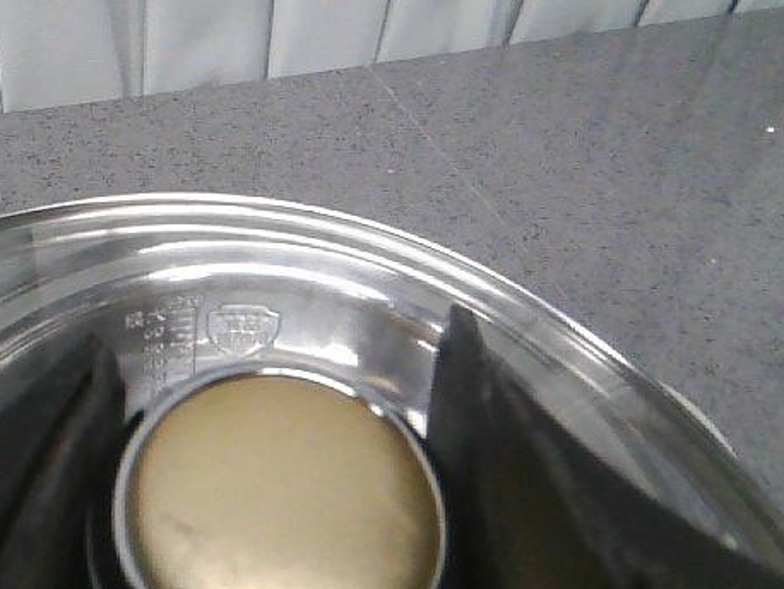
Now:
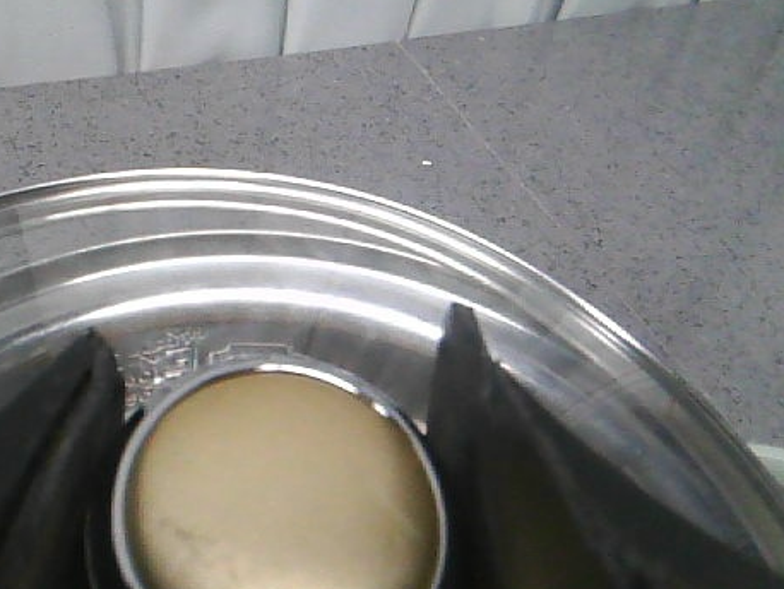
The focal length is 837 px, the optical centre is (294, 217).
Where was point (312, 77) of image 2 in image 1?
[292, 98]
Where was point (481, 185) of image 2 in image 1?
[438, 189]
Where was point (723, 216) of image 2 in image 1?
[644, 213]
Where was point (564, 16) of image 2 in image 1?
[515, 40]
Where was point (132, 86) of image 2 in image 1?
[137, 108]
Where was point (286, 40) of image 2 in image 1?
[270, 65]
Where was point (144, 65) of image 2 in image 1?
[146, 89]
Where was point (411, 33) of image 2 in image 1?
[379, 58]
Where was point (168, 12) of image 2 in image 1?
[167, 44]
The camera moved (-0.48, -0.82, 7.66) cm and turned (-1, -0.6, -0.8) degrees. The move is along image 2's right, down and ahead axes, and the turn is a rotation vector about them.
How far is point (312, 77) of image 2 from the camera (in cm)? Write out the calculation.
Match in image 1: (292, 98)
Lens distortion: small
With the camera's turn undone = (292, 98) rotated by (1, 0.6, 0.8) degrees = (303, 83)
Shift in x = 303 - 312 = -9 px, too small to triangulate
Depth ≈ 53.1 cm
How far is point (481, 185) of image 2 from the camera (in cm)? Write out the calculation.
Match in image 1: (438, 189)
Lens distortion: small
With the camera's turn undone = (438, 189) rotated by (1, 0.6, 0.8) degrees = (448, 176)
Shift in x = 448 - 481 = -33 px
Pixels from centre = 448 - 294 = 154 px
Depth = (focal length × move right - pixels from centre × move ahead) / shift = (837 × (-0.48) - 154 × 7.66) / (-33) = (-401.76 - 1179.64) / (-33) = -1581.4 / (-33) = 47.9 cm
